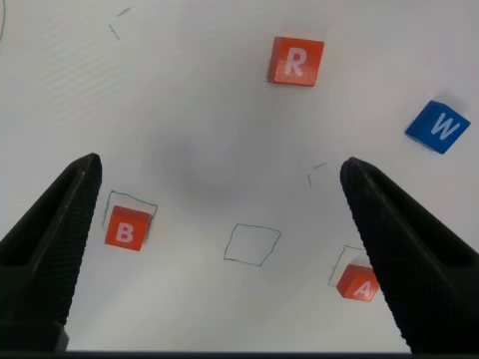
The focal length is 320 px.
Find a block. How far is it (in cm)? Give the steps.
Location: (440, 125)
Edges: (420, 113), (454, 141)
Apparent size = sqrt((454 - 420)^2 + (141 - 113)^2) = 44 px
Physical size ≈ 3.2 cm
Depth = focal length * physical size / apparent size = 320 * 3.2 / 44 = 23.3 cm
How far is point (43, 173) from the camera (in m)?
0.247
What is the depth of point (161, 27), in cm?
21.1
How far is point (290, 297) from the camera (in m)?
0.317
